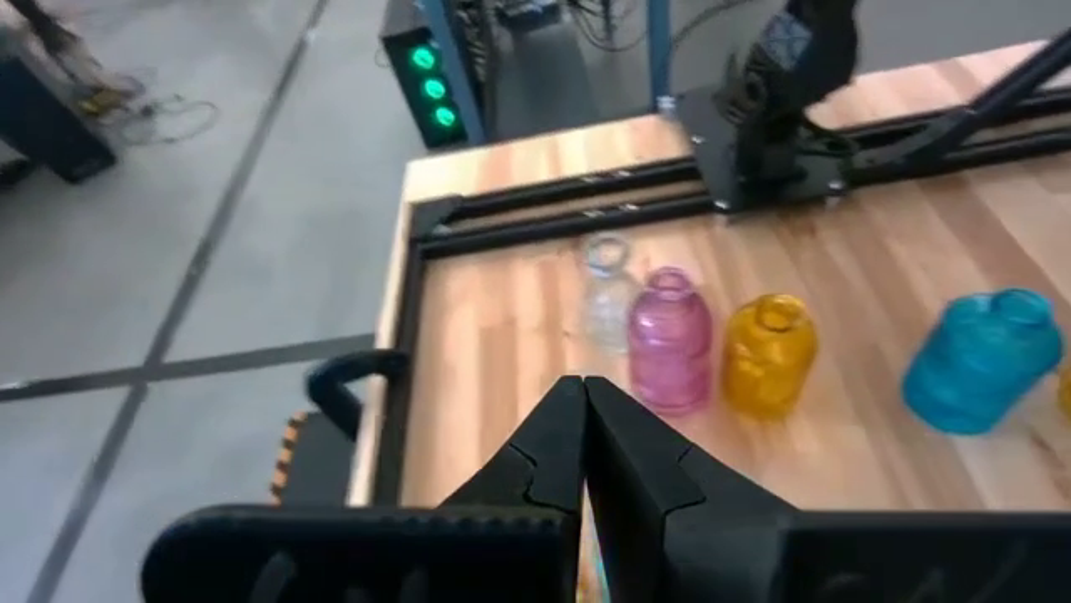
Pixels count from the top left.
A ruler laid along the teal vase located at (x=983, y=355) would read about 11.2 centimeters.
The camera depth at the amber vase located at (x=770, y=350) is 36.3 centimeters.
